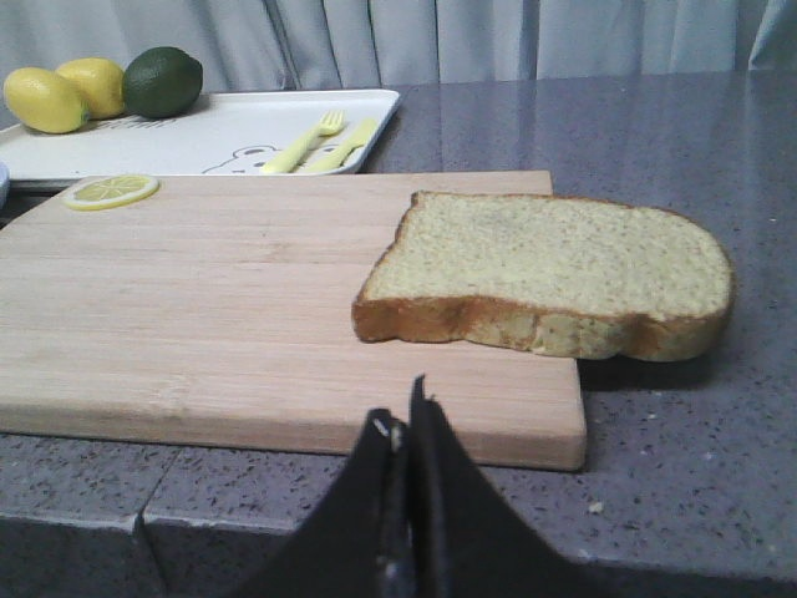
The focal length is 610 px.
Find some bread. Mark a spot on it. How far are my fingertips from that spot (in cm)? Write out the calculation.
Where the fingertips would meet: pixel (410, 452), depth ≈ 11.7 cm
Bread: pixel (565, 277), depth ≈ 24.4 cm
Forward = object depth - fingertip depth = 24.4 - 11.7 = 12.7 cm
Right of the fingertips ≈ 6.5 cm
Down from the fingertips ≈ -3.5 cm
Distance = sqrt(forward^2 + right^2 + down^2) = sqrt(12.7^2 + 6.5^2 + (-3.5)^2) = 14.7 cm
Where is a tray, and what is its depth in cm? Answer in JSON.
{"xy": [231, 131], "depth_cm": 59.6}
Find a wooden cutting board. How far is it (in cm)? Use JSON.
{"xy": [178, 317], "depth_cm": 27.0}
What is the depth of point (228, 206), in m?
0.380
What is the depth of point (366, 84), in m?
0.755
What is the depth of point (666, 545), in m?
0.174
